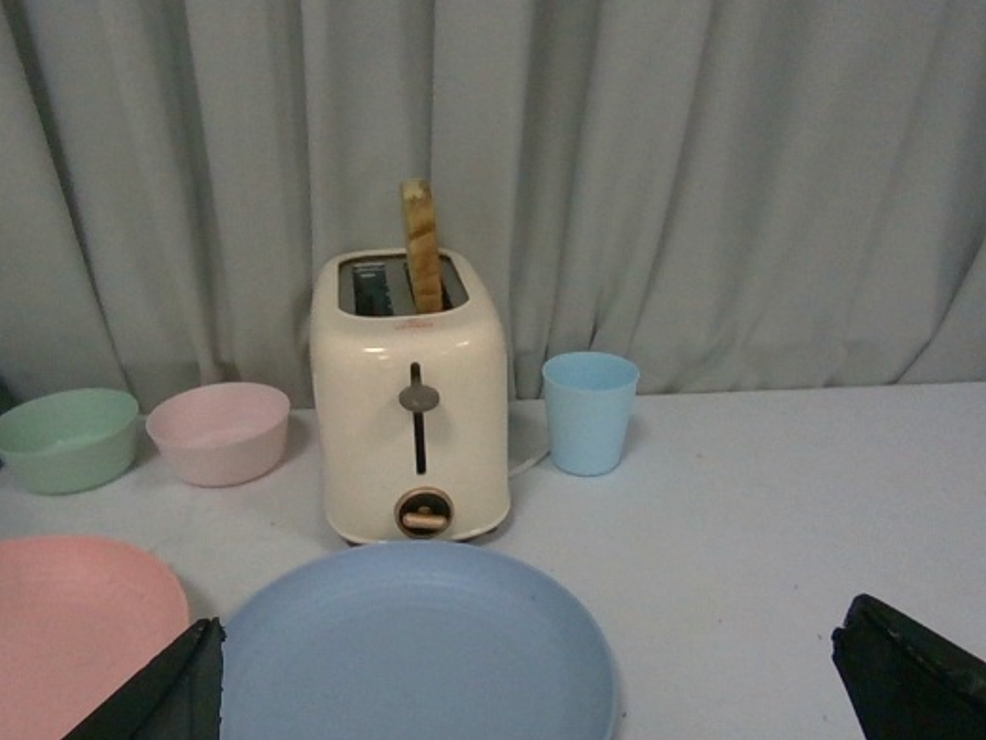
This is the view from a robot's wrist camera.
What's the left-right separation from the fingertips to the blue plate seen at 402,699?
0.029 m left
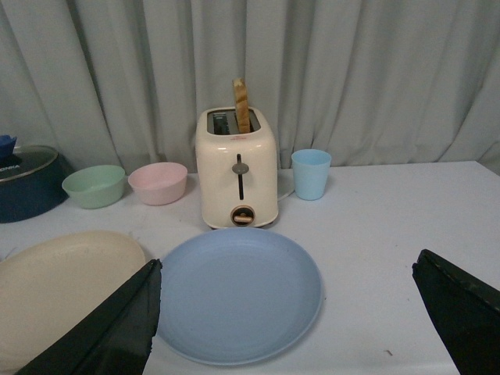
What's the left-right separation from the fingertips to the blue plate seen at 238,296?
0.024 m left
